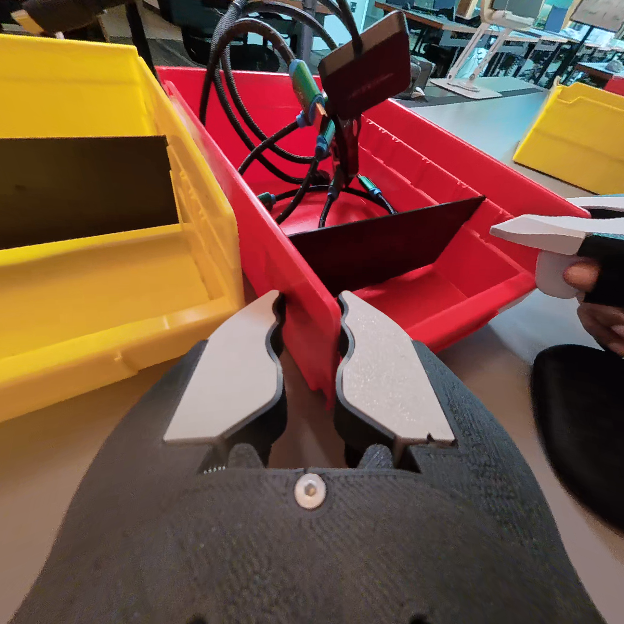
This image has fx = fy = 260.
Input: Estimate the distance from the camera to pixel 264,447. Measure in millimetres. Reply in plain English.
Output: The camera is 74 millimetres from pixel 264,447.
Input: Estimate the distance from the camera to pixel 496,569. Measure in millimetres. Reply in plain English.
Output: The camera is 41 millimetres from pixel 496,569.
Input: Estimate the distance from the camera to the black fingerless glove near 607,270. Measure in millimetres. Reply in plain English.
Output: The camera is 164 millimetres from the black fingerless glove near 607,270.
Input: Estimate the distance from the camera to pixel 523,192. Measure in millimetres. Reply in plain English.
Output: The camera is 198 millimetres from pixel 523,192.
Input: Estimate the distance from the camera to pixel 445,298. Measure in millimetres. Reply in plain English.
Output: The camera is 243 millimetres from pixel 445,298.
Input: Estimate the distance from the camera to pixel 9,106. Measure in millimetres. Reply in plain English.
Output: The camera is 232 millimetres from pixel 9,106.
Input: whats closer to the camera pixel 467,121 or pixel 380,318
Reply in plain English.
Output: Pixel 380,318 is the nearer one.
